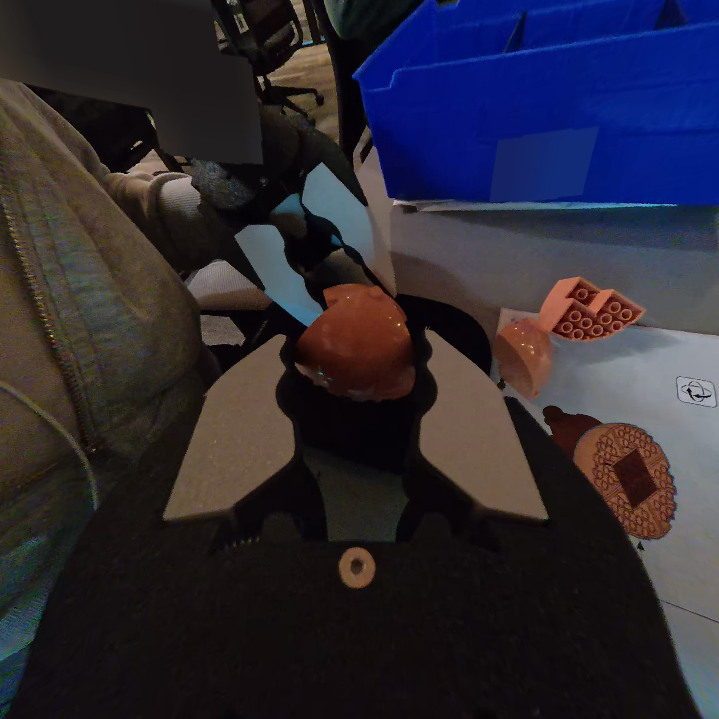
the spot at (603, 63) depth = 176 mm
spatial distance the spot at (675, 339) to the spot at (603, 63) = 169 mm
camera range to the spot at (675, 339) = 185 mm
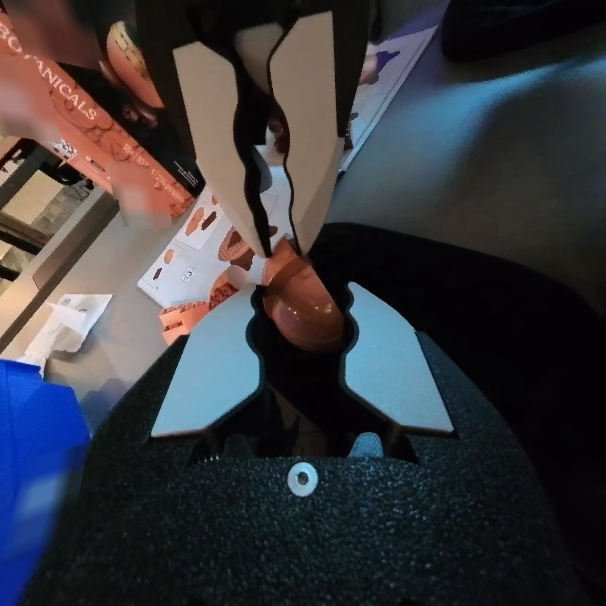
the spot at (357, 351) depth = 85 mm
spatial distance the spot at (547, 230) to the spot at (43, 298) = 603 mm
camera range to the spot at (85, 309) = 312 mm
